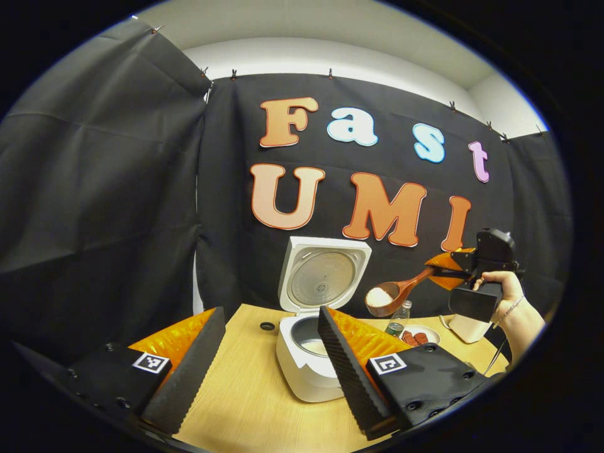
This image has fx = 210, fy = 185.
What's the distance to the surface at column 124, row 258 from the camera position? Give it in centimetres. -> About 45.7 centimetres
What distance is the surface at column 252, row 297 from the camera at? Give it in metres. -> About 0.960 metres
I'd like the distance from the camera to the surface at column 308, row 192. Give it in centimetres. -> About 82.8 centimetres
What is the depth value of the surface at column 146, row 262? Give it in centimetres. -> About 56.2 centimetres
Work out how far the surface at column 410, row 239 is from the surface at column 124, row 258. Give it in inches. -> About 43.9 inches
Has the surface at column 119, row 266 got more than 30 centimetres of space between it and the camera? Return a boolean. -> True
